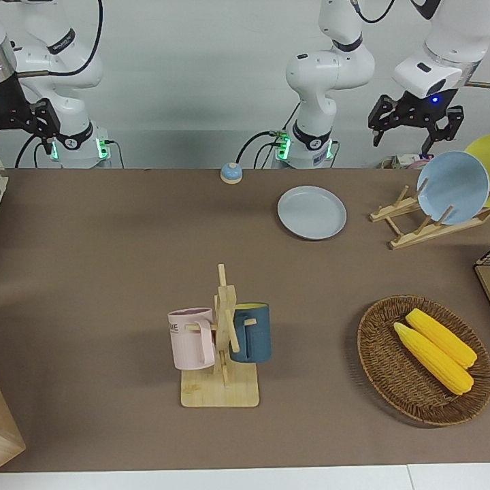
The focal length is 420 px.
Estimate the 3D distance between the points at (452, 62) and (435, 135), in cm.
17.7
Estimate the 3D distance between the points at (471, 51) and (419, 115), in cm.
14.8
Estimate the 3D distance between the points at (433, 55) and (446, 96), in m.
0.079
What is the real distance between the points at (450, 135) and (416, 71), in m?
0.187
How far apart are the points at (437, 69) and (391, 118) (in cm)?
14.3
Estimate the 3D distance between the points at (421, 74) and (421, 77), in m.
0.006
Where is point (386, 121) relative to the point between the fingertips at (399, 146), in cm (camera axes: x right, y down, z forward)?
-4.0, -4.0, -3.3
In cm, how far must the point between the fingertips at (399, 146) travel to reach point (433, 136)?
6.6
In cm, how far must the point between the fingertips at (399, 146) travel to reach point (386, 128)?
6.8
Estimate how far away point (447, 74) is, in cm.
62.7
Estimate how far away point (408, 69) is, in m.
0.646
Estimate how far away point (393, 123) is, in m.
0.764
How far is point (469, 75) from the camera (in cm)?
64.2
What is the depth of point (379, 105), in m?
0.758
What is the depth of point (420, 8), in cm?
63.8
